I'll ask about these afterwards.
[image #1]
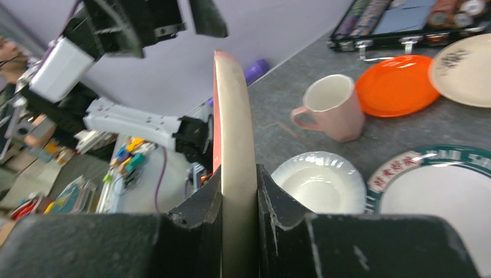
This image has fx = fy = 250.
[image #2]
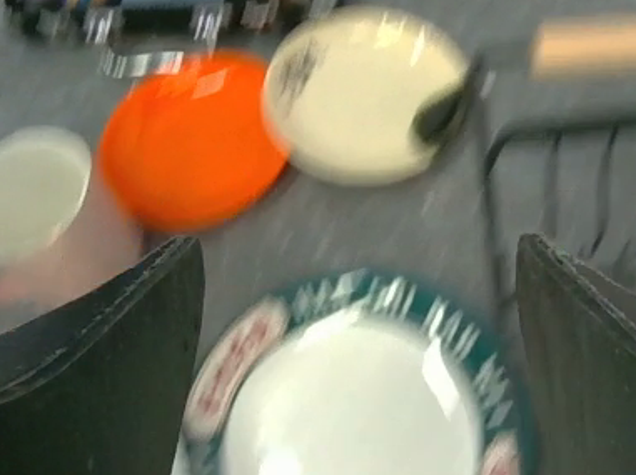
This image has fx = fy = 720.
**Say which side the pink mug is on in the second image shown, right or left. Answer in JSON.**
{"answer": "left"}

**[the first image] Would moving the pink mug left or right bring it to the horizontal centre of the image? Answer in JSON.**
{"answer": "left"}

